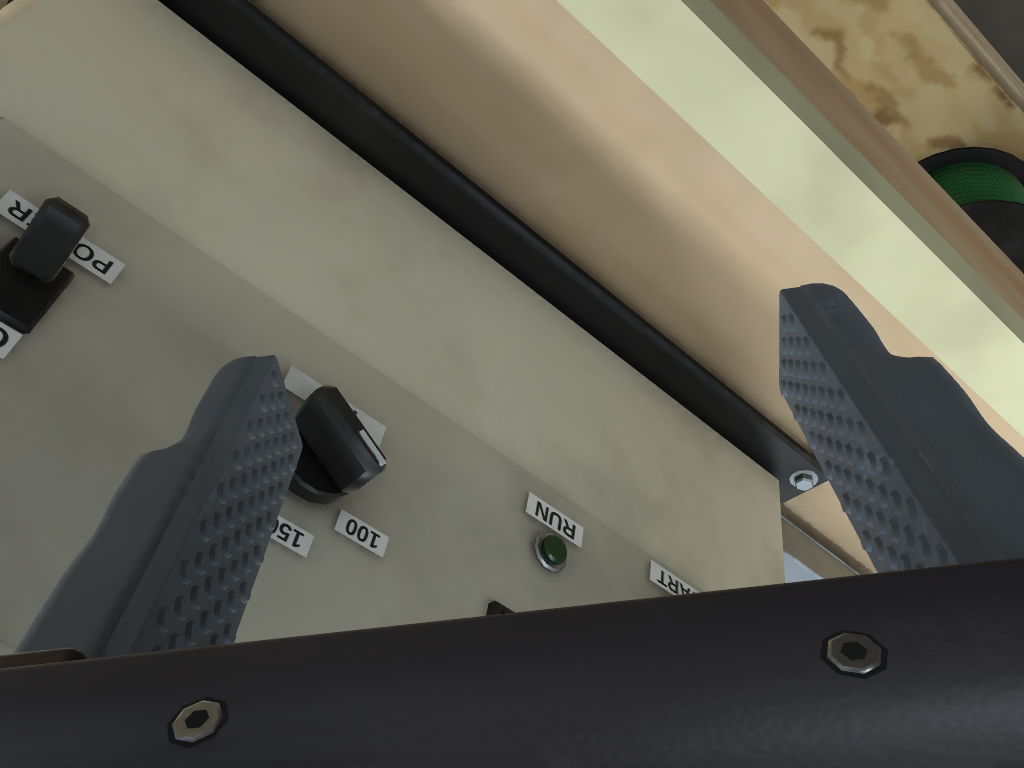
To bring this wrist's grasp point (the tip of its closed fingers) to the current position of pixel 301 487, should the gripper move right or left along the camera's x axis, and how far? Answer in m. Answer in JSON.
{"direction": "left", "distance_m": 0.075}

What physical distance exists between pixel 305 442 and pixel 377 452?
0.028 meters

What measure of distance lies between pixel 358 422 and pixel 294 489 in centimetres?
3.2

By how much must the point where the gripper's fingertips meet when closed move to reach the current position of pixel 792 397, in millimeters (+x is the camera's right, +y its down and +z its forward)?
(44, 5, -9)

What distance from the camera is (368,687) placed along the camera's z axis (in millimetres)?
72

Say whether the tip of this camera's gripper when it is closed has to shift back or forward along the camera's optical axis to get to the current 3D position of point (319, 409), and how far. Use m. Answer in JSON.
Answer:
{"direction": "forward", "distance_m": 0.146}

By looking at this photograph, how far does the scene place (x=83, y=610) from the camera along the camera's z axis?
0.105 meters

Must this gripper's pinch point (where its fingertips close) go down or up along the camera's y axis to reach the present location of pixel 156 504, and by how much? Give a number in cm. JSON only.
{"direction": "down", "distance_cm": 1.8}

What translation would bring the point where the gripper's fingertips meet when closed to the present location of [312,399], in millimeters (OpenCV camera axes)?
(-71, 8, 147)

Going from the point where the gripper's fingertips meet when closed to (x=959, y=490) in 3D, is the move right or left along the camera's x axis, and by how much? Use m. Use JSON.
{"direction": "right", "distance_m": 0.046}

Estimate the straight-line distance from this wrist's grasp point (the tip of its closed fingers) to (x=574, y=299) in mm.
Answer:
332

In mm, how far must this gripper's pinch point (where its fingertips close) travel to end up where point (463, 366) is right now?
252

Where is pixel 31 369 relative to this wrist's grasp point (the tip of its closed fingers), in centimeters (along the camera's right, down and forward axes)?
(-14.9, -0.2, 11.6)

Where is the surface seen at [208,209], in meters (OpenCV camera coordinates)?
(-0.119, -0.069, 0.361)

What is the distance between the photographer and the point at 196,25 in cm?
41.7

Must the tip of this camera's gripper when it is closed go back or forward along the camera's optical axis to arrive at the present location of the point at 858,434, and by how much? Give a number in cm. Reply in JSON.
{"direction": "back", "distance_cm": 4.4}

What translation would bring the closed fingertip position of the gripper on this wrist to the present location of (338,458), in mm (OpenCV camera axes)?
(-62, 28, 149)

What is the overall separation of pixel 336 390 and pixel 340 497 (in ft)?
0.127

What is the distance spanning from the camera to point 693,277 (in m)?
0.479

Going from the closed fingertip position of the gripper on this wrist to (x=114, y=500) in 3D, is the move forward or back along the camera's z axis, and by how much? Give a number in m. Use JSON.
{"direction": "back", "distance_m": 0.038}
